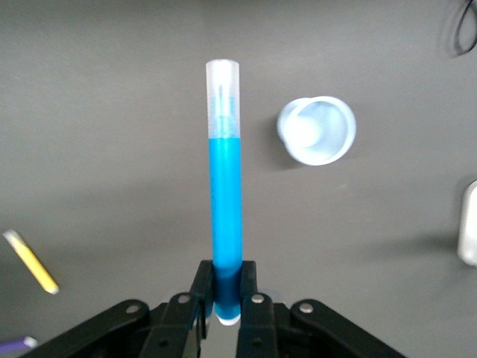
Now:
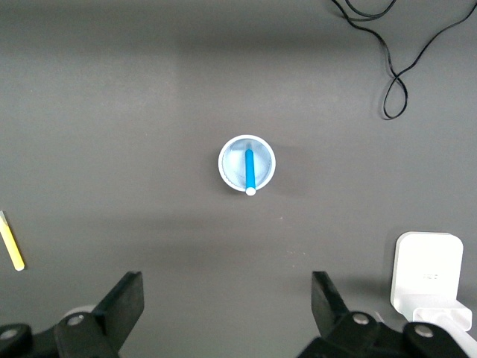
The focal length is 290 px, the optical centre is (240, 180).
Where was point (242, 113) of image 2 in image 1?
[290, 71]
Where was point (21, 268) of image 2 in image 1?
[56, 291]
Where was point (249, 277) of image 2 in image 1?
[312, 254]
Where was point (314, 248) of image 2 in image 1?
[380, 212]
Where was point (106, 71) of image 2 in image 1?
[112, 38]
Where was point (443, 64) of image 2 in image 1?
out of view
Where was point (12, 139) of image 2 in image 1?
[6, 144]
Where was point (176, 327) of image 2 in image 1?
hidden
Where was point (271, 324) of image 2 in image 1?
[338, 296]
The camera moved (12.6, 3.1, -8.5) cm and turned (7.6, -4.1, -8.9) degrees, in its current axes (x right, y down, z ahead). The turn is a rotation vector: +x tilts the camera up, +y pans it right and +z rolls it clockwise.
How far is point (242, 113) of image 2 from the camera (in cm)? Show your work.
Match in image 1: (290, 71)
Lens distortion: small
With the camera's turn undone = (290, 71) rotated by (-7.6, 4.1, 8.9) degrees = (322, 122)
Parallax in x = 322 - 242 = 80 px
Pixels from centre = 322 - 240 = 82 px
Depth = (focal length * move right - pixels from centre * move ahead) / parallax = (290 * 12.6 - 82 * (-8.5)) / 80 = (3654 - (-697)) / 80 = 4351 / 80 = 54.4 cm
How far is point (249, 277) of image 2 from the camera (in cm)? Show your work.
Match in image 1: (312, 254)
Lens distortion: small
With the camera's turn undone = (312, 254) rotated by (-7.6, 4.1, 8.9) degrees = (322, 311)
Parallax in x = 322 - 249 = 73 px
Pixels from centre = 322 - 240 = 82 px
Depth = (focal length * move right - pixels from centre * move ahead) / parallax = (290 * 12.6 - 82 * (-8.5)) / 73 = (3654 - (-697)) / 73 = 4351 / 73 = 59.6 cm
